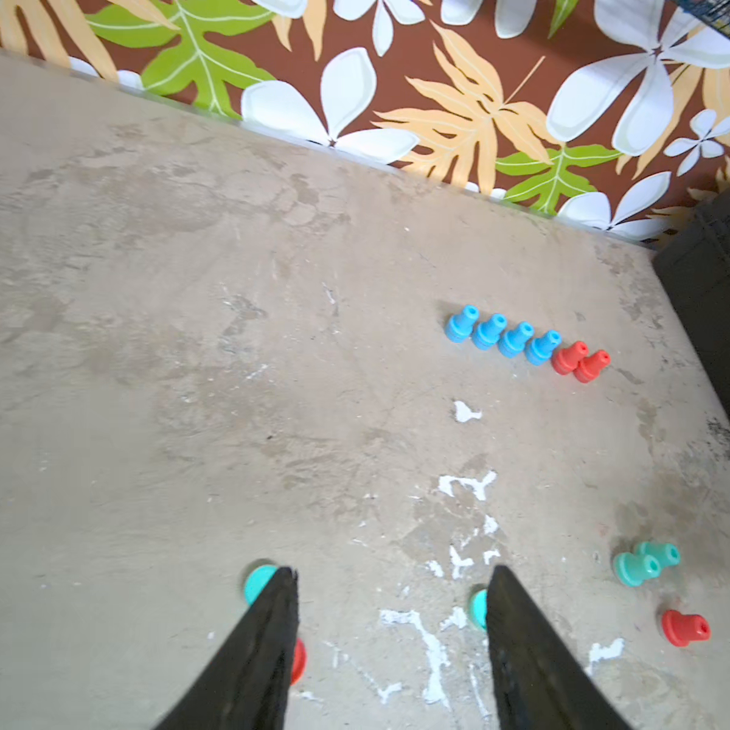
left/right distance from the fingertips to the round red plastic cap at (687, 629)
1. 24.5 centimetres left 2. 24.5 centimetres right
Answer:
2. 24.5 centimetres right
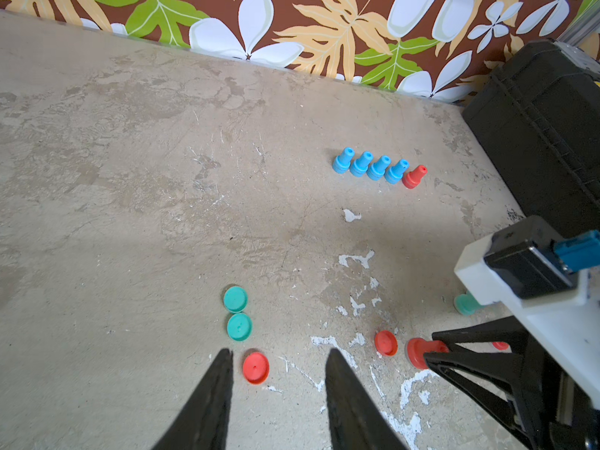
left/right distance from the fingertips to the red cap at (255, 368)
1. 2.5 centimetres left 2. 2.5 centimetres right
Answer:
1. 2.5 centimetres left
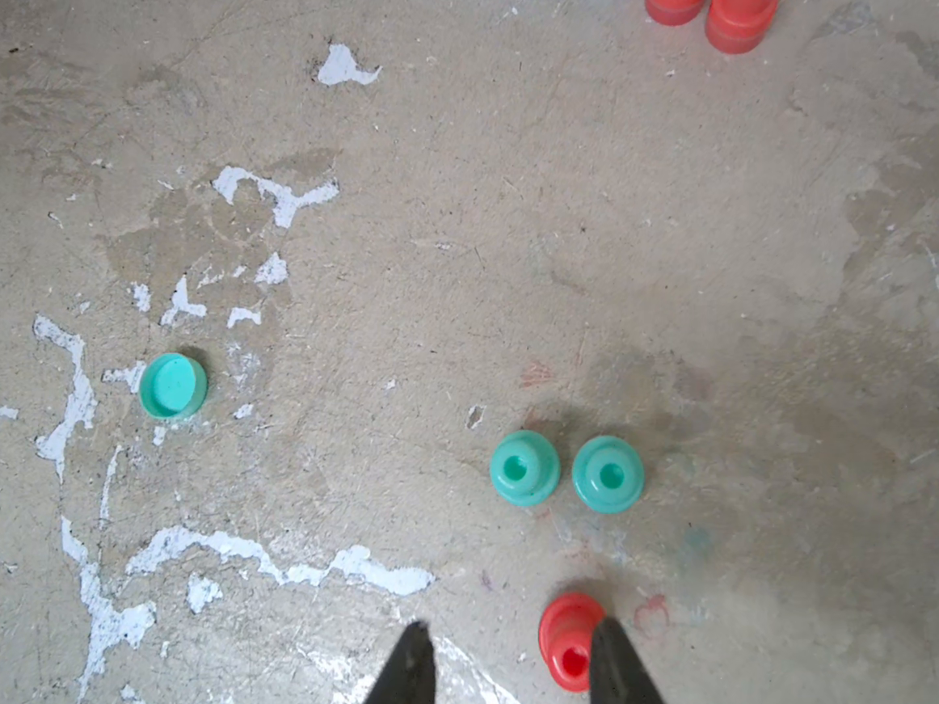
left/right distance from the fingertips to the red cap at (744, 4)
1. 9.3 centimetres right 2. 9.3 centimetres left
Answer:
1. 9.3 centimetres right
